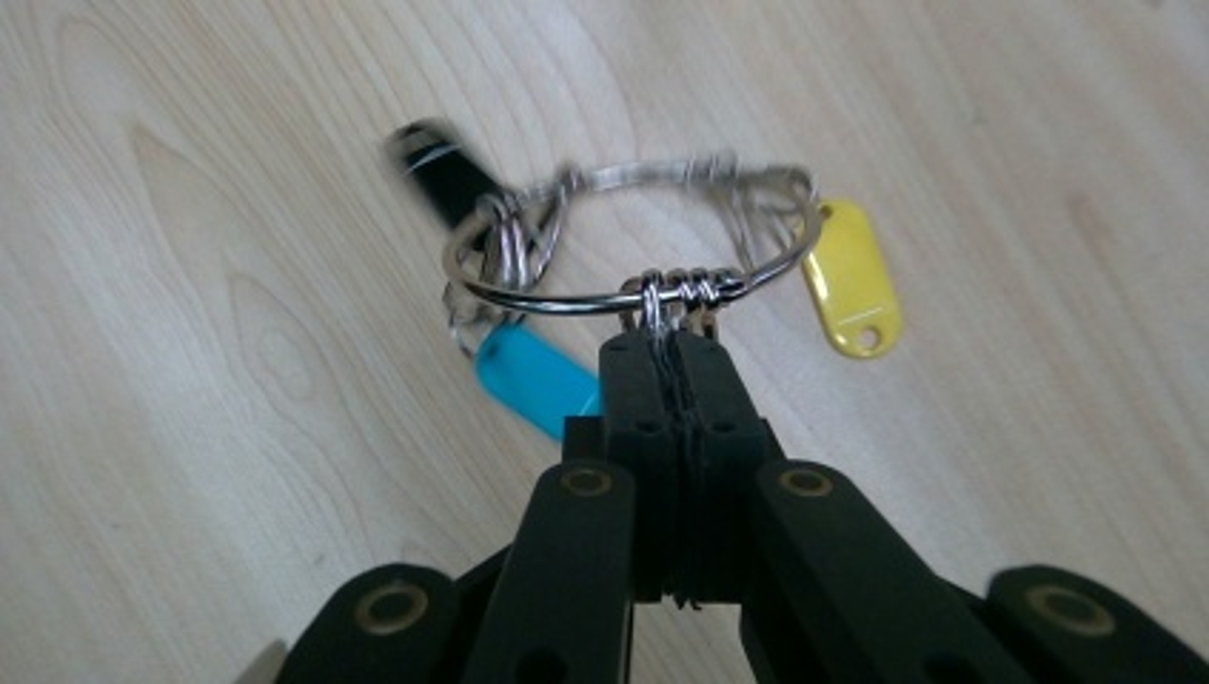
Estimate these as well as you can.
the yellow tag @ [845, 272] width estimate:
23 millimetres
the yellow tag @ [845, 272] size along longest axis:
47 millimetres
